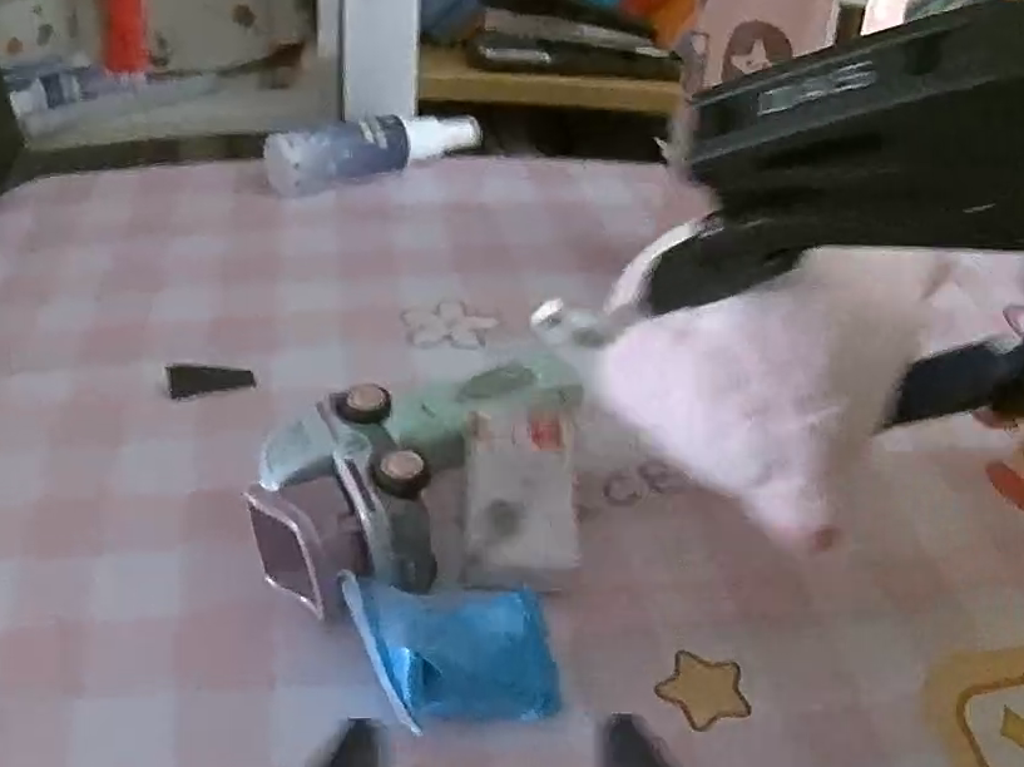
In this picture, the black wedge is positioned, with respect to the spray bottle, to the left.
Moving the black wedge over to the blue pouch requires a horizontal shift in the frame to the right.
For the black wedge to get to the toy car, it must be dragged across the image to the right.
